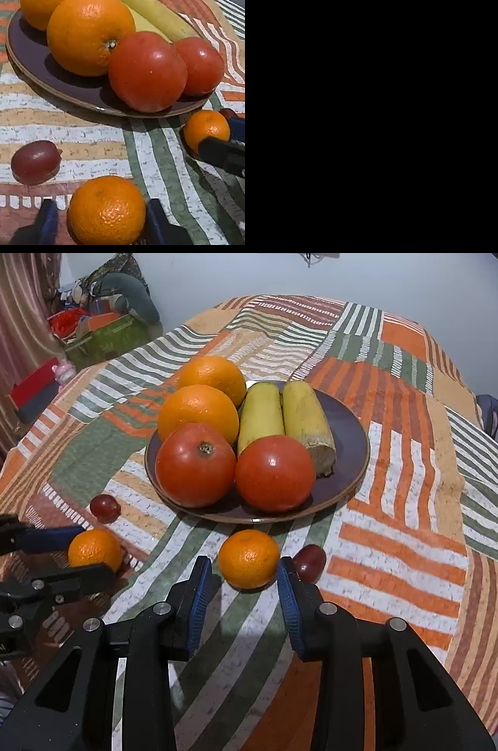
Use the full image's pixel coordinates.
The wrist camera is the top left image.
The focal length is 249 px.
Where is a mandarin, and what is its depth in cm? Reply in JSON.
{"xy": [106, 213], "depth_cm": 10.5}
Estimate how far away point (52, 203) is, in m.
0.11
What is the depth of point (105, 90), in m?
0.17
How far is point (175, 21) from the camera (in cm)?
19.7
